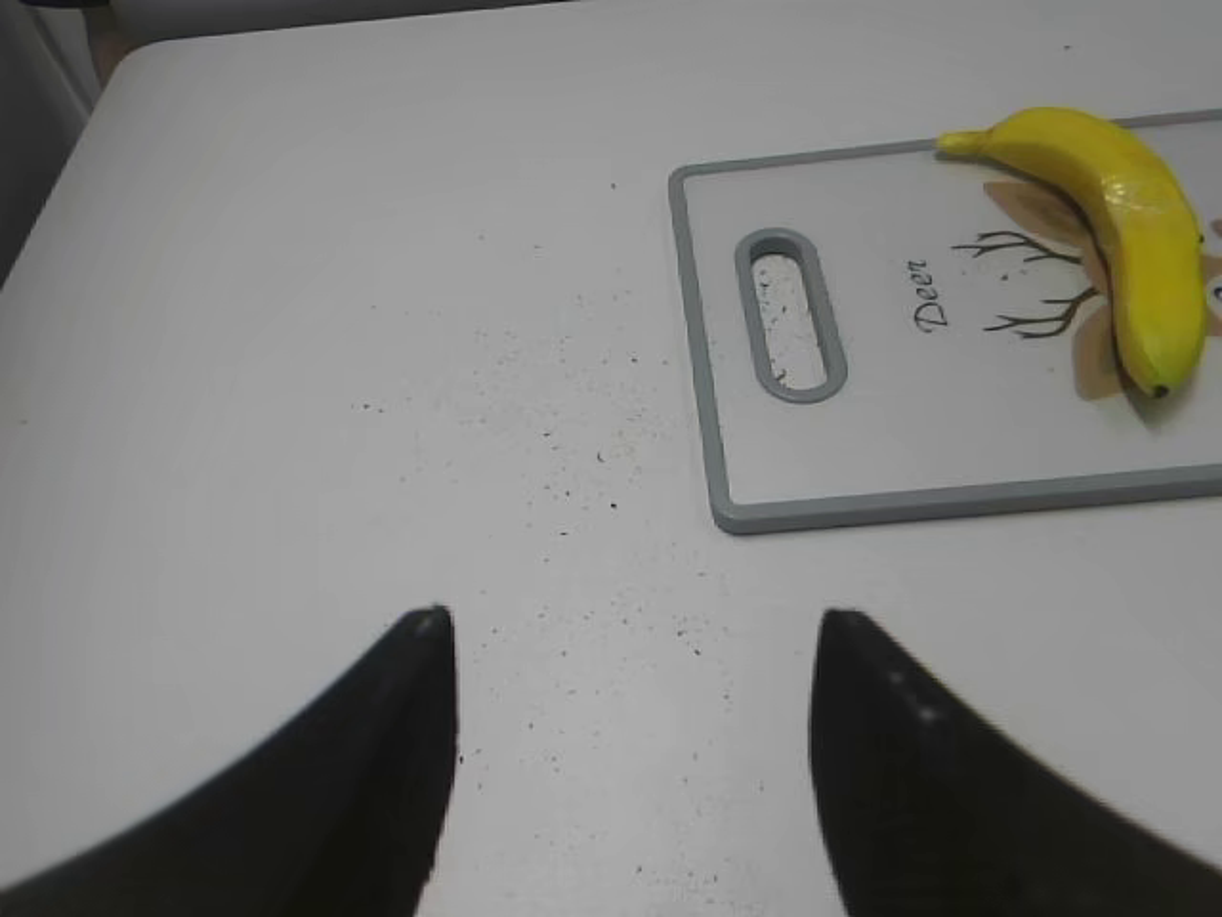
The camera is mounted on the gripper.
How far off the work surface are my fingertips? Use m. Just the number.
0.213

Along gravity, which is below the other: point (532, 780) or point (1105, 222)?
point (532, 780)

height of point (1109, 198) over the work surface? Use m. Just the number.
0.036

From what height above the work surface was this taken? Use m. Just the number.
0.328

